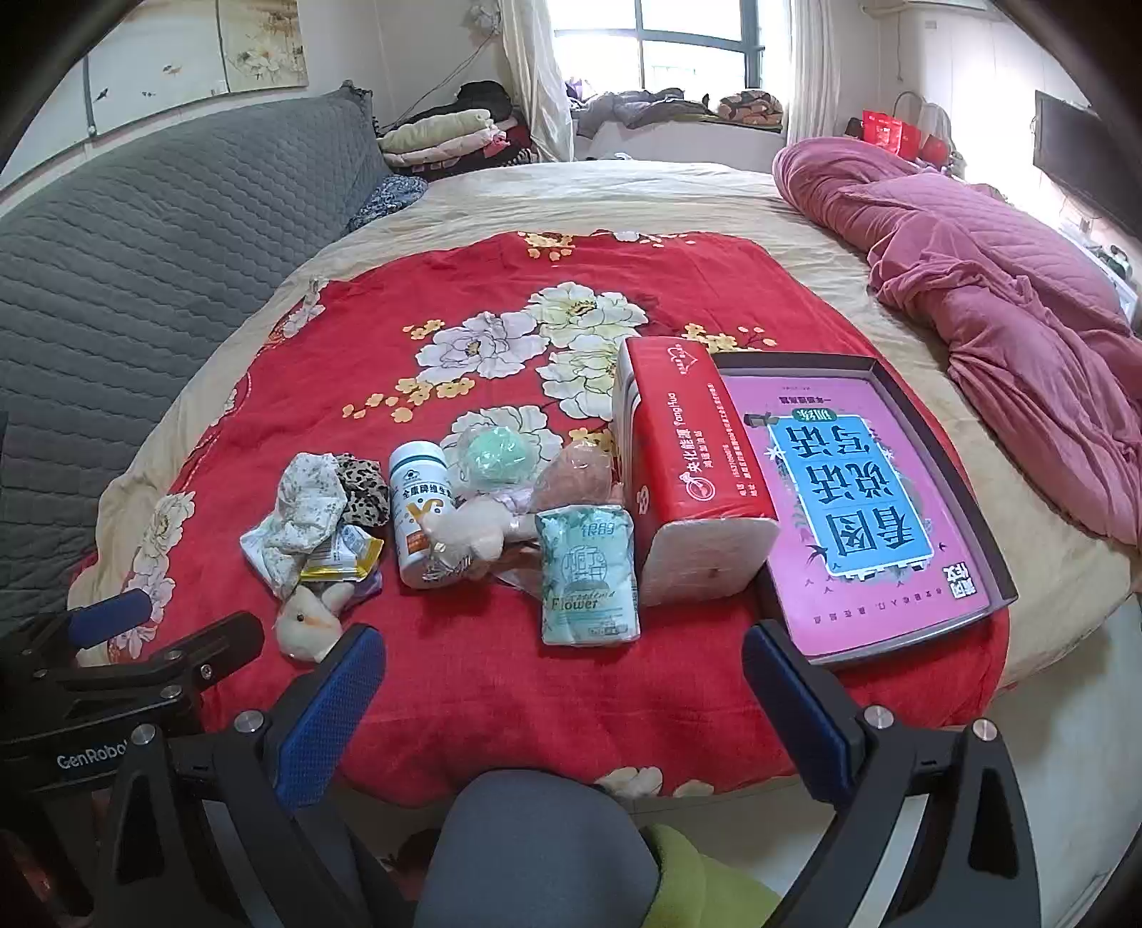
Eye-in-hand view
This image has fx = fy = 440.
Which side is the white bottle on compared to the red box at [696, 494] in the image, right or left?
left
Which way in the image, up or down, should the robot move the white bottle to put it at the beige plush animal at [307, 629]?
down
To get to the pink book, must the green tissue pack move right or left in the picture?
right
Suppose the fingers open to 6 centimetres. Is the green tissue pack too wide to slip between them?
no
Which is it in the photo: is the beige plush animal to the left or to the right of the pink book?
left
